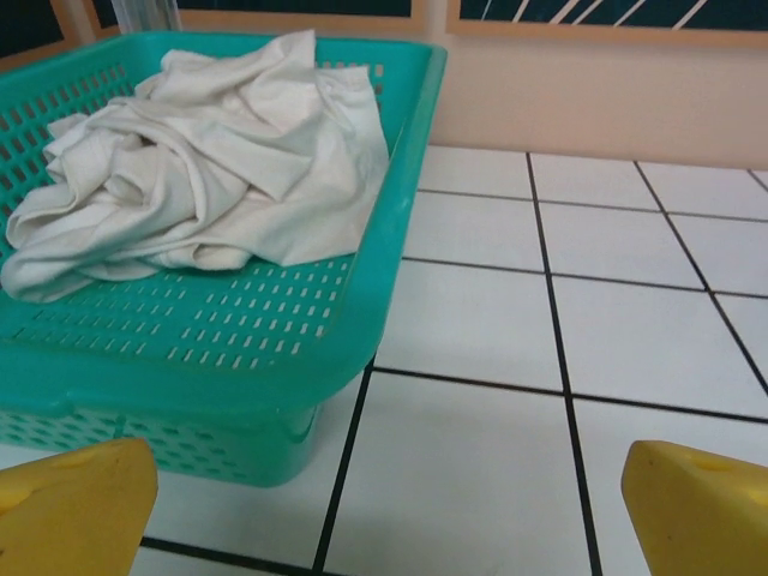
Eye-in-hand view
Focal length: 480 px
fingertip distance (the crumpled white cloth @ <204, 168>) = 220 mm
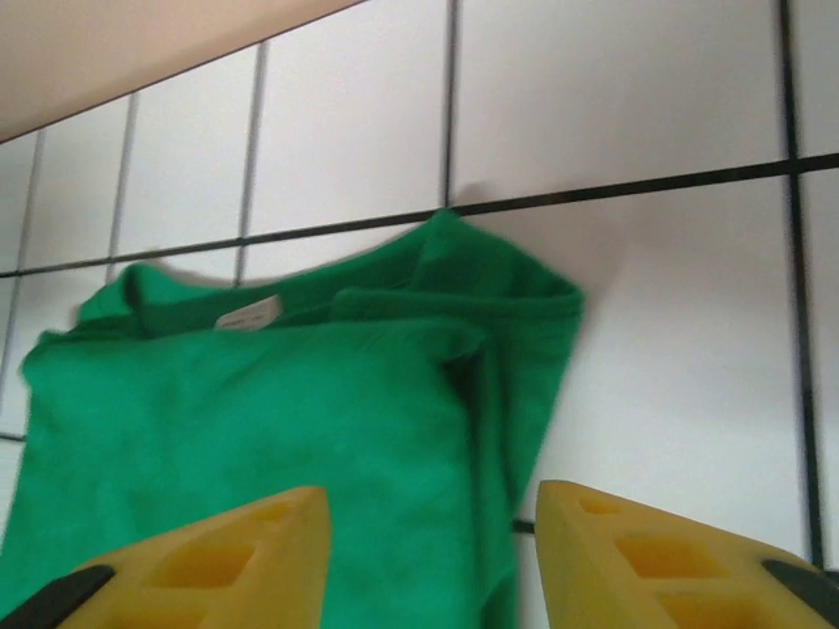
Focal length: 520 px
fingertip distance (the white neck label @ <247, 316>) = 147 mm
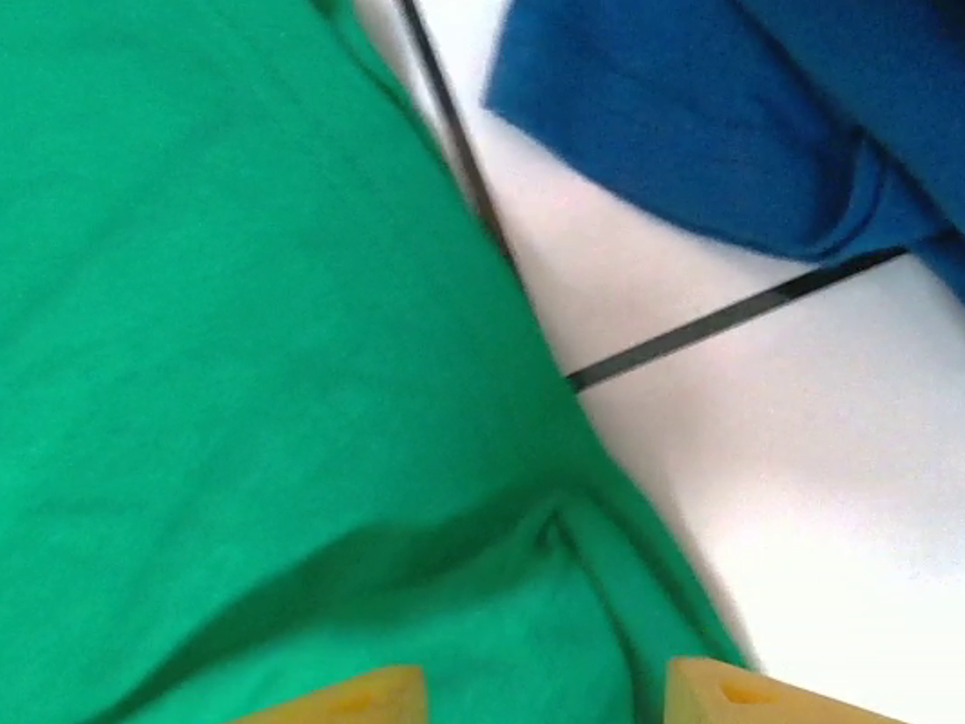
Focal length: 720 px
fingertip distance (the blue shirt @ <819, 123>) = 99 mm
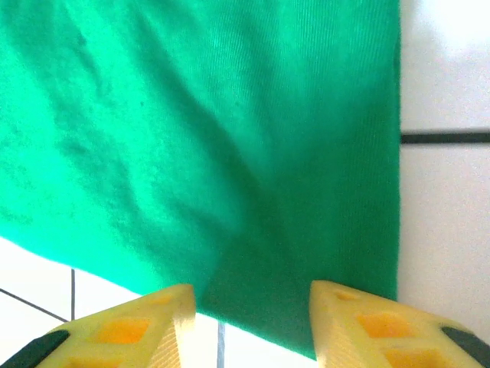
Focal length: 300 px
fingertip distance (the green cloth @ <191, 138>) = 58 mm
